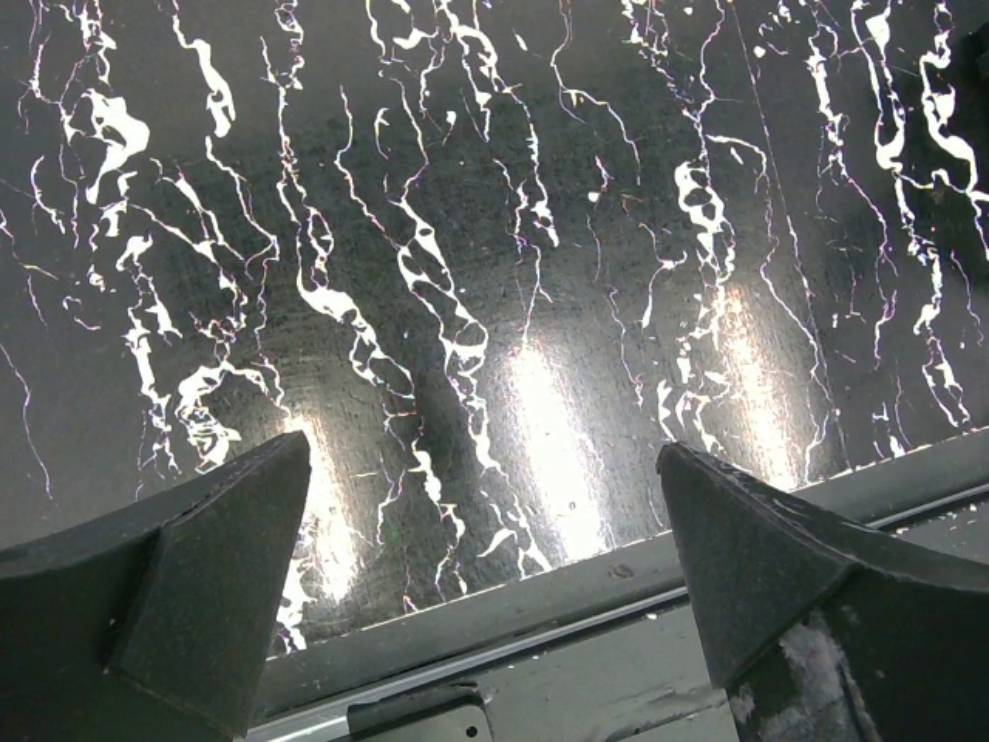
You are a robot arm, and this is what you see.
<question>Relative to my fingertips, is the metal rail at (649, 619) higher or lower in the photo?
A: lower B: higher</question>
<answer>A</answer>
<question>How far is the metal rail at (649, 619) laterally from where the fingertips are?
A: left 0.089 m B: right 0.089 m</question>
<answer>B</answer>
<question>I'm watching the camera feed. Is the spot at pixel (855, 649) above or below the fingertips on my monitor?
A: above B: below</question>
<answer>B</answer>
